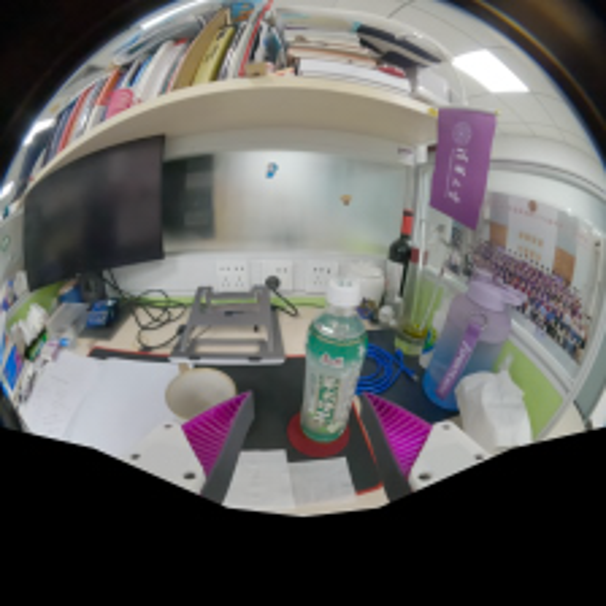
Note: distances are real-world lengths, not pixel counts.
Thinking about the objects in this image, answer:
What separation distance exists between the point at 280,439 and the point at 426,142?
0.671 meters

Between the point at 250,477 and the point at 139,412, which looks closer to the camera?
the point at 250,477

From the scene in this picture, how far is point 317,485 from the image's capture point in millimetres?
216

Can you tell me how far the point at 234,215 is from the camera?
0.550m

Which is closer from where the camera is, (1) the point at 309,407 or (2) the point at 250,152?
(1) the point at 309,407

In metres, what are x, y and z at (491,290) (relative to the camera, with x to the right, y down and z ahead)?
(0.248, -0.015, 0.239)

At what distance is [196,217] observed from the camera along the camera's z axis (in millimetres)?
540

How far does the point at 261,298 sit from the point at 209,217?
254 mm

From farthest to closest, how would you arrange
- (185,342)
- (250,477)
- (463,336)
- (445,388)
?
1. (185,342)
2. (445,388)
3. (463,336)
4. (250,477)

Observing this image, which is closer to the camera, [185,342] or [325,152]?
[185,342]

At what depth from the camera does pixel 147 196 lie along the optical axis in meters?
0.415

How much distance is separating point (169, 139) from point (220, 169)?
0.576ft

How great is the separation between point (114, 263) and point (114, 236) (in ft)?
0.232

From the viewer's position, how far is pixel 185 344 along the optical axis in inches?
16.77

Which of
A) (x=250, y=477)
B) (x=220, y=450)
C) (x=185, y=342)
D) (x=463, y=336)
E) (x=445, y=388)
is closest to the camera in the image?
(x=220, y=450)

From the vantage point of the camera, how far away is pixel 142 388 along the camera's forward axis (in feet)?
1.040

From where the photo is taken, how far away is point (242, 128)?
42.9cm

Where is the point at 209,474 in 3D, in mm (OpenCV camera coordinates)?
(-36, 65, 66)

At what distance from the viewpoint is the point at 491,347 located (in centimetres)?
24.1

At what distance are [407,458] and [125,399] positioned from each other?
0.415 m

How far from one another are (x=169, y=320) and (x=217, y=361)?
21.7 cm

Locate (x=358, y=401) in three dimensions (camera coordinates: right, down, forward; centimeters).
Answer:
(8.7, 15.8, 34.7)

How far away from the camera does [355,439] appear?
281 millimetres
